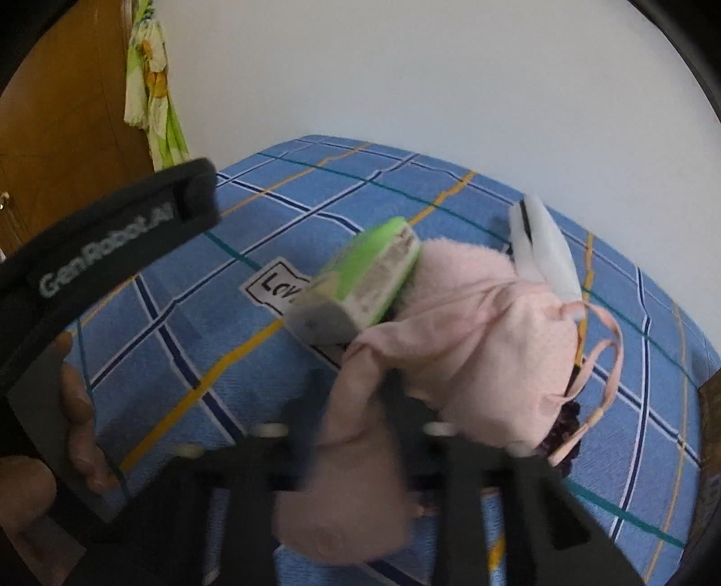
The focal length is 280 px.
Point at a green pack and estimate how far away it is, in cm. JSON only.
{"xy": [365, 280], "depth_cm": 10.0}
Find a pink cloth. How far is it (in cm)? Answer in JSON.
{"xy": [473, 334], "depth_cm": 9.3}
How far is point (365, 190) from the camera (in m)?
0.233
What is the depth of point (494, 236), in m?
0.192
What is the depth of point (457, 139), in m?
0.258
